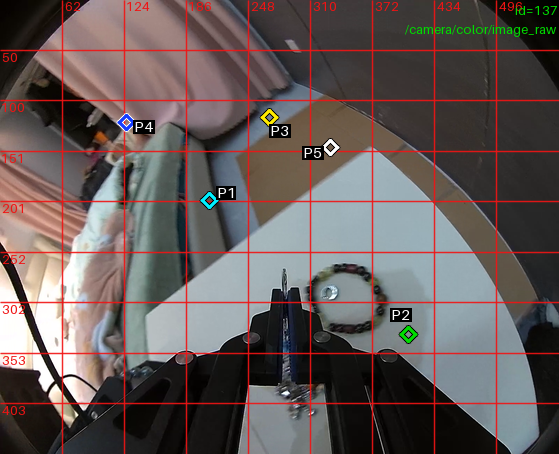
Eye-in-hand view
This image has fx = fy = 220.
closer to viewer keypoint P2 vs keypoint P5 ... keypoint P2
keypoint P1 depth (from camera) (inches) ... 35.4
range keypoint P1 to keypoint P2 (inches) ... 35.8
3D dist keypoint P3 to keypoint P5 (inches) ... 24.0
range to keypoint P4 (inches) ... 37.4
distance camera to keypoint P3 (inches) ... 47.6
